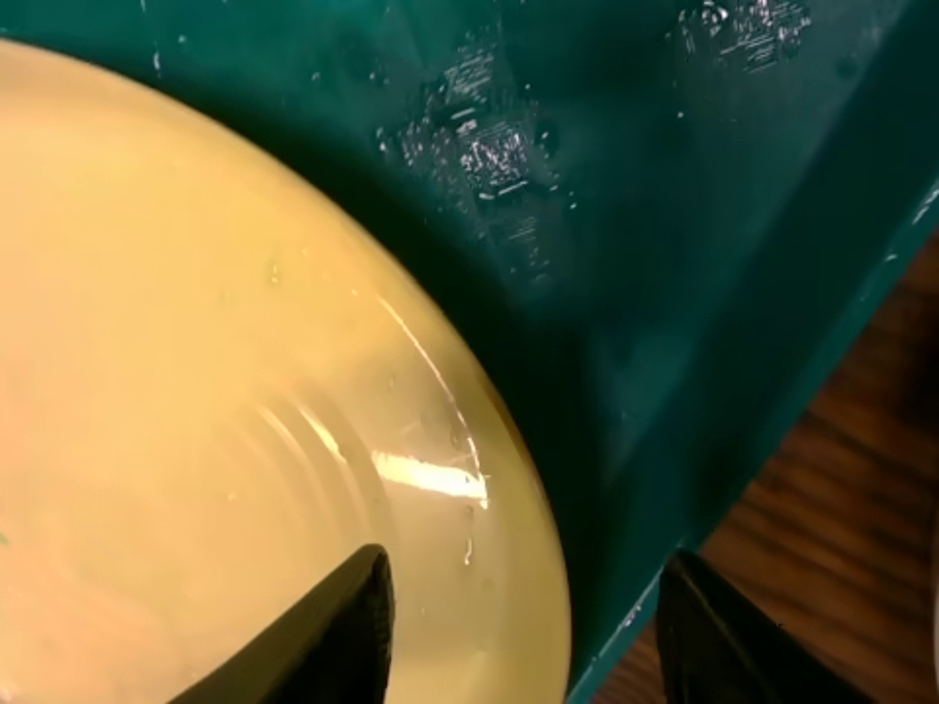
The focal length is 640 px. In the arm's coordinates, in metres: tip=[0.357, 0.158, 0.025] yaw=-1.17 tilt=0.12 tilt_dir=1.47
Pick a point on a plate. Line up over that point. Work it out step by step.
Plate: pixel (204, 411)
Spot straight below the gripper: (534, 502)
Offset right in the image ≈ -0.065 m
Offset up in the image ≈ 0.011 m
Image right, in the arm's axes = (cos(yaw), sin(yaw)) = (cos(-1.17), sin(-1.17)) = (0.390, -0.921)
Image up, in the arm's axes = (-sin(yaw), cos(yaw)) = (0.921, 0.390)
Move = offset right × image right + offset up × image up = -0.065 × (0.390, -0.921) + 0.011 × (0.921, 0.390) = (-0.015, 0.064) m
New position = tip + move = (0.357, 0.158) + (-0.015, 0.064) = (0.342, 0.222) m
Length of the move = √((-0.015)² + 0.064²) = 0.066 m
Lined up before the move (within 0.02 m)? 0.066 ≥ 0.02, so no
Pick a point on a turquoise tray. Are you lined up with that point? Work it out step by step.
Turquoise tray: pixel (652, 175)
Spot straight below the gripper: (534, 502)
Offset right in the image ≈ 0.017 m
Offset up in the image ≈ 0.057 m
Image right, in the arm's axes = (cos(yaw), sin(yaw)) = (cos(-1.17), sin(-1.17)) = (0.390, -0.921)
Image up, in the arm's axes = (-sin(yaw), cos(yaw)) = (0.921, 0.390)
Move = offset right × image right + offset up × image up = 0.017 × (0.390, -0.921) + 0.057 × (0.921, 0.390) = (0.059, 0.007) m
New position = tip + move = (0.357, 0.158) + (0.059, 0.007) = (0.416, 0.165) m
Length of the move = √(0.059² + 0.007²) = 0.059 m
Lined up (within 0.02 m)? 0.059 ≥ 0.02, so no
